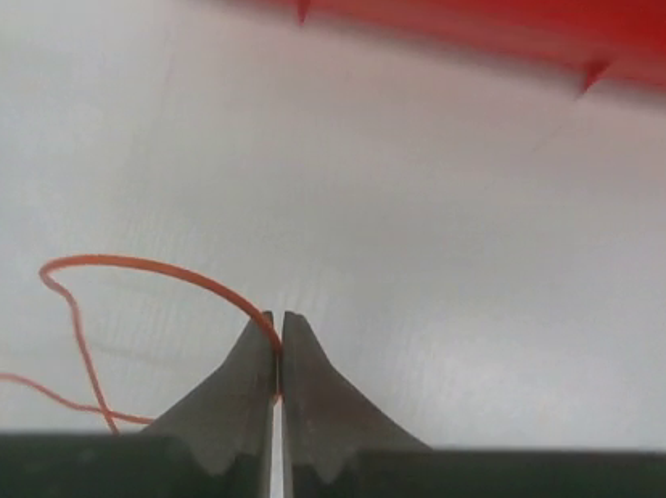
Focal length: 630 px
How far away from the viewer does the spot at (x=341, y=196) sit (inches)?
Approx. 12.8 in
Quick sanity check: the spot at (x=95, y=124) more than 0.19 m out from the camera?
Yes
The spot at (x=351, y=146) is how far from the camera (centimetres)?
Approx. 32.8 cm
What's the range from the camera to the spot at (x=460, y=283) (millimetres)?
Approx. 317 mm
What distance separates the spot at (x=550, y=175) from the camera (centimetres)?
Approx. 32.3 cm
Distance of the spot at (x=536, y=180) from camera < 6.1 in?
No
